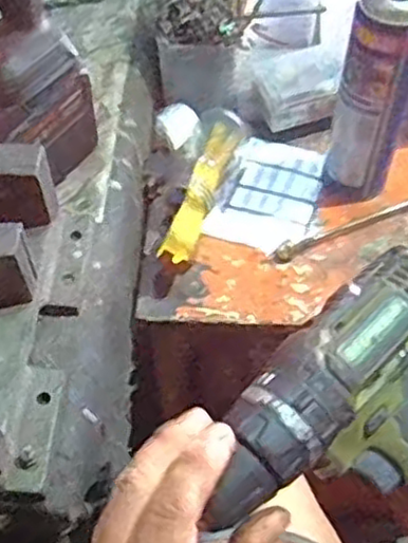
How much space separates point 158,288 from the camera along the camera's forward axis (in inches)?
28.11

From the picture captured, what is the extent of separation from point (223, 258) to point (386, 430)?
37.4 centimetres

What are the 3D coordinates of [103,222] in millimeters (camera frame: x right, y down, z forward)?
(-89, -43, 658)

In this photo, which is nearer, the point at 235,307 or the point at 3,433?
the point at 3,433

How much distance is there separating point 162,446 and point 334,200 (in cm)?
48.0

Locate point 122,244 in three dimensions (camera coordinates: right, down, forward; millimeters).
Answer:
(-76, -24, 684)

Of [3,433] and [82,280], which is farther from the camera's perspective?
[82,280]

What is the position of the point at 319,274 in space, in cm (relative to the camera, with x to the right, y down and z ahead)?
(10.8, 0.4, 70.9)

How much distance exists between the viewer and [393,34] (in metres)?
0.63

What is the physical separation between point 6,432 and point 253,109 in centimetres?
46.9

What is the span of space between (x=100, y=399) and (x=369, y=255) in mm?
305

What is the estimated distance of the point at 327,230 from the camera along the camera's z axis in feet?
2.43

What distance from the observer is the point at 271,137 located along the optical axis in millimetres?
819

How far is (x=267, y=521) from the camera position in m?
0.35

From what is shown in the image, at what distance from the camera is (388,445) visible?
369 mm

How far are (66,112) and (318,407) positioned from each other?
39.5 centimetres

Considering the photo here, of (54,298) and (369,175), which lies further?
(369,175)

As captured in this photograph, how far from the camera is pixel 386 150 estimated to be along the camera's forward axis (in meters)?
0.71

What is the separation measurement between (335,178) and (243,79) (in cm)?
14.2

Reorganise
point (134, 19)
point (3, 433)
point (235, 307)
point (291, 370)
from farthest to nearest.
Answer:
1. point (134, 19)
2. point (235, 307)
3. point (3, 433)
4. point (291, 370)

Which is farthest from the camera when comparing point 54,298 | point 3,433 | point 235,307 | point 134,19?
point 134,19

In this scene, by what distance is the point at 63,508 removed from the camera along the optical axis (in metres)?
0.51

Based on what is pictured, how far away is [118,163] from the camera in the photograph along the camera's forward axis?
714 mm
